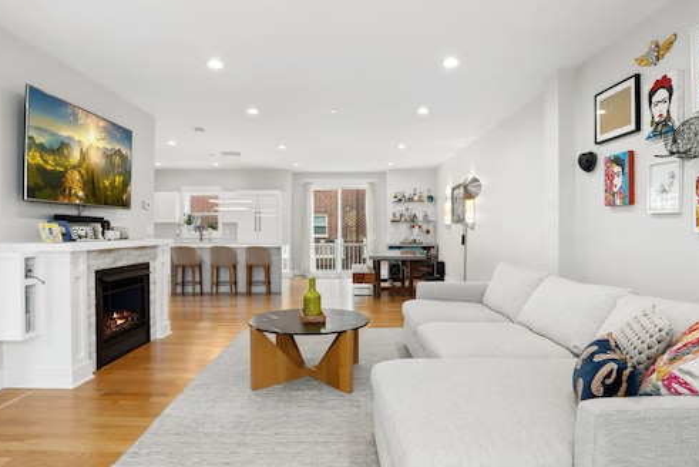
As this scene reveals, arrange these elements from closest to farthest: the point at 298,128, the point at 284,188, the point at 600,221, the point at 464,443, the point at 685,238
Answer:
1. the point at 464,443
2. the point at 685,238
3. the point at 600,221
4. the point at 298,128
5. the point at 284,188

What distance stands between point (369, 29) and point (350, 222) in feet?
26.3

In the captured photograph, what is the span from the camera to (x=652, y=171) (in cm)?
301

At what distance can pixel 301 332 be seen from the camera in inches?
117

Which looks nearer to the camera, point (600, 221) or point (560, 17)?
point (560, 17)

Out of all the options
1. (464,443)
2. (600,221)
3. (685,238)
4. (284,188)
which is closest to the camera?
(464,443)

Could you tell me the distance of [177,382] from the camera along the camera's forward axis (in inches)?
132

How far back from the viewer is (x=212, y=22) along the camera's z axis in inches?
120

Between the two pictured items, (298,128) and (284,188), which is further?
(284,188)

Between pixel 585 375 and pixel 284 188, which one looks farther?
pixel 284 188

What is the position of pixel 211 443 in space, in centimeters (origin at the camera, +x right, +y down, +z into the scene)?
(-73, 111, 236)

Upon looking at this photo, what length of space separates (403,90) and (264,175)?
6.45m

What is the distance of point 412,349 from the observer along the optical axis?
3.75 meters

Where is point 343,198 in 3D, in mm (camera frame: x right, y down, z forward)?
(-149, -862, 11121)

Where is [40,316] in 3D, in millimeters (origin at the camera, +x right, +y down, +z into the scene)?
(-2211, 596, 3173)

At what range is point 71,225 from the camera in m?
3.76

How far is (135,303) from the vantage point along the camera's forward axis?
4.48 m

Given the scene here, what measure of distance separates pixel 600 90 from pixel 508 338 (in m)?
2.22

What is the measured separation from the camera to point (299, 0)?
110 inches

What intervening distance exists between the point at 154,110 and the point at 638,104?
15.8 feet

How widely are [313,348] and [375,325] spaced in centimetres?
127

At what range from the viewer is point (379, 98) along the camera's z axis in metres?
4.84

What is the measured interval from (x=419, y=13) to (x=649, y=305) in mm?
2184
